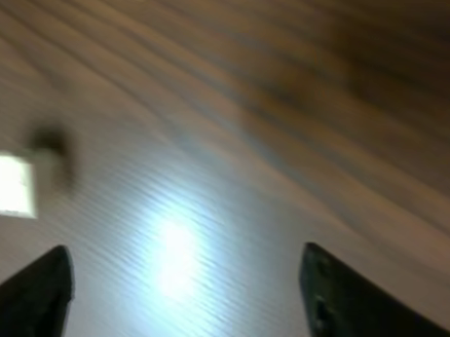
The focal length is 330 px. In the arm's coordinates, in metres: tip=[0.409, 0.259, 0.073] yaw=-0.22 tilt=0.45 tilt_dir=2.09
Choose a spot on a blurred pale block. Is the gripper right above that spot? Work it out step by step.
Blurred pale block: at (5, 182)
Going straight down, the gripper lands at: (229, 202)
Gap right in the image ~ -0.117 m
Gap up in the image ~ 0.009 m
Image right, in the arm's axes = (cos(yaw), sin(yaw)) = (cos(-0.22), sin(-0.22)) = (0.976, -0.218)
Image up, in the arm's axes = (-sin(yaw), cos(yaw)) = (0.218, 0.976)
Move = gap right * image right + gap up * image up = -0.117 * (0.976, -0.218) + 0.009 * (0.218, 0.976) = (-0.112, 0.034) m
Goal = tip + move = (0.409, 0.259) + (-0.112, 0.034) = (0.297, 0.293) m
Length of the move = sqrt((-0.112)**2 + 0.034**2) = 0.117 m
Lined up (within 0.02 m)? 0.117 >= 0.02, so no
